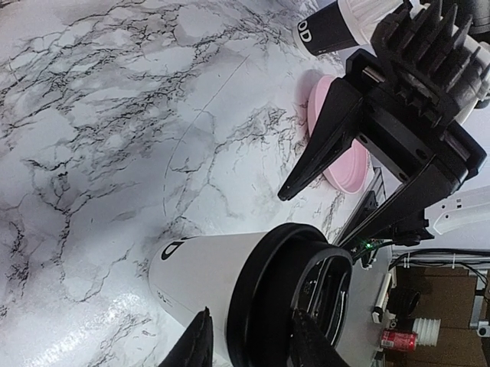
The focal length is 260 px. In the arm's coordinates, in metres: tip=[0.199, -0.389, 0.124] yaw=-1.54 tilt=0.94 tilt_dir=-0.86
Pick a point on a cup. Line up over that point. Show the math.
Cup: at (207, 276)
Going straight down, the gripper lands at: (252, 322)
Offset right in the image ≈ 0.006 m (as if seen from straight overhead; perspective puts the point's pixel left of the landing spot)
Offset up in the image ≈ 0.013 m
Image right, in the arm's axes = (cos(yaw), sin(yaw)) = (cos(-1.54), sin(-1.54)) = (0.031, -1.000)
Image up, in the arm's axes = (-sin(yaw), cos(yaw)) = (1.000, 0.031)
Move = offset right × image right + offset up × image up = 0.006 × (0.031, -1.000) + 0.013 × (1.000, 0.031) = (0.013, -0.006) m
Goal = tip + move = (0.199, -0.389) + (0.013, -0.006) = (0.212, -0.395) m
Length of the move = √(0.013² + (-0.006)²) = 0.014 m
Already lined up (within 0.02 m)? 0.014 < 0.02, so yes
